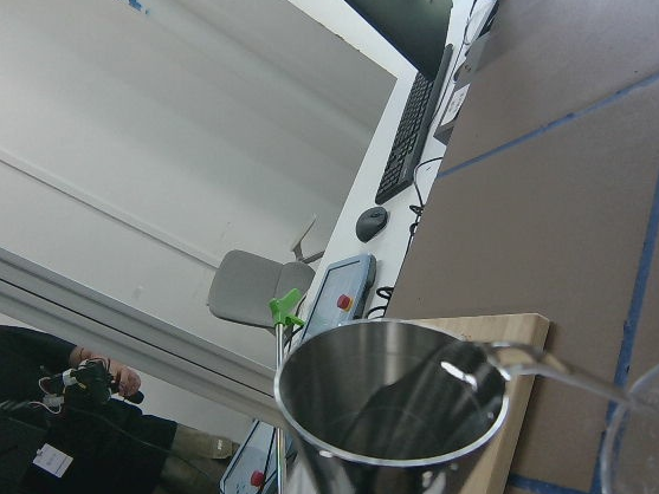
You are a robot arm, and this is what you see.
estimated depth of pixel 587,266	480 millimeters
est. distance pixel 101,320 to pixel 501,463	434 millimeters
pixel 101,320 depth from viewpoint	606 millimeters
